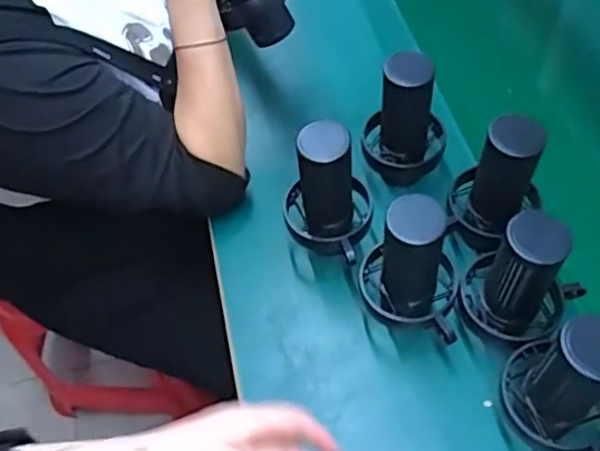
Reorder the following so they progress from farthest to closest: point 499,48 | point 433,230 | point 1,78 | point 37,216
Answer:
point 499,48 → point 37,216 → point 1,78 → point 433,230

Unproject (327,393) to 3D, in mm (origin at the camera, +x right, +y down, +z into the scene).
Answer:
(28, 175, 647)

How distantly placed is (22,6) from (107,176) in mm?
189

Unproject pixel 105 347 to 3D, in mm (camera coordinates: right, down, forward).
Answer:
(-289, 182, 924)

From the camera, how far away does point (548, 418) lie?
1.792 feet

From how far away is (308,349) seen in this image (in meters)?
0.67

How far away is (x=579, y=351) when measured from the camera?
463mm

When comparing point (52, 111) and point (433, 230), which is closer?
point (433, 230)

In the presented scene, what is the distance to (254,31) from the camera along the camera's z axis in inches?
28.00

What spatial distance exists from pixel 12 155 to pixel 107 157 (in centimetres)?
9.8

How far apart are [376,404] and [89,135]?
40.4cm

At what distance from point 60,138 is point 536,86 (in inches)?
44.95

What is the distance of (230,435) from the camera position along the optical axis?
0.39 m

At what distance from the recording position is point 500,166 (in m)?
0.63

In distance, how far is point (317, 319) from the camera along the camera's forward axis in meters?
0.70

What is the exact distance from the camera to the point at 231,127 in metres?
0.71

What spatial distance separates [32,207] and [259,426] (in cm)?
50.6

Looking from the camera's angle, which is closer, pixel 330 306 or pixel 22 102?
pixel 22 102

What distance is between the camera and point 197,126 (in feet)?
2.26

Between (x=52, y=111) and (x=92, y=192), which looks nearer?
(x=52, y=111)

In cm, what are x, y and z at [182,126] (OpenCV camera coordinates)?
(-13.0, -10.9, 68.7)

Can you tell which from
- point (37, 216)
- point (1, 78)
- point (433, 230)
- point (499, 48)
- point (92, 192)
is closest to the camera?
point (433, 230)

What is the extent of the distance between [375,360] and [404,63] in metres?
0.32
